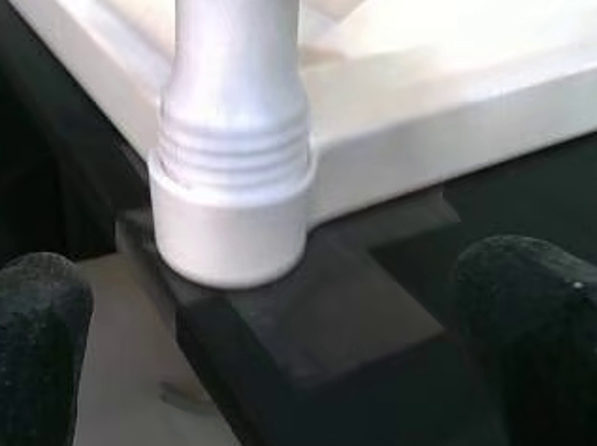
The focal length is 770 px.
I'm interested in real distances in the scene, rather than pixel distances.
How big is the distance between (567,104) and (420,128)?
0.267 feet

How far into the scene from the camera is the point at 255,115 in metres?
0.218

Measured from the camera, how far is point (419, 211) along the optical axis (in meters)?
0.293

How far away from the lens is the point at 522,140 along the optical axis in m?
0.320

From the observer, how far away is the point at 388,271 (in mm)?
266

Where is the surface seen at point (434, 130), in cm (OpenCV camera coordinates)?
(4.9, -3.4, 28.6)

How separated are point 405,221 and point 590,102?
107 millimetres

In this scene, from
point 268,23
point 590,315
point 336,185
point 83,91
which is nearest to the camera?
point 590,315

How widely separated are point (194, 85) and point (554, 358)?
0.157 meters

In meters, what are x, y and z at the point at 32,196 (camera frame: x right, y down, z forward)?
(-0.308, -0.030, 0.858)

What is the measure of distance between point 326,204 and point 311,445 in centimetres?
9.1

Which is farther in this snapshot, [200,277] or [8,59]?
[8,59]

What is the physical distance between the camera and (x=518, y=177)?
31.7cm

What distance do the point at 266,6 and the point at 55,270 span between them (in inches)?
4.99

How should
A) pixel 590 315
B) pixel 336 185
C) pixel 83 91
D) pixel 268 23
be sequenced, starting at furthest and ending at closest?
pixel 83 91, pixel 336 185, pixel 268 23, pixel 590 315

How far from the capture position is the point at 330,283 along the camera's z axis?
0.850 feet

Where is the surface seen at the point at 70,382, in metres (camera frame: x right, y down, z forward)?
(-0.026, 0.018, 0.086)

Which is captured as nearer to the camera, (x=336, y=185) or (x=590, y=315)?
(x=590, y=315)

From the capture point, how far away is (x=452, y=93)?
0.958 ft

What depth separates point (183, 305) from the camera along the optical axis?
25.0 centimetres

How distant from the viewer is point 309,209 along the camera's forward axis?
0.265 meters

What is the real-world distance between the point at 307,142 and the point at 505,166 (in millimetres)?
116

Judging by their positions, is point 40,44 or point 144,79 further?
point 40,44
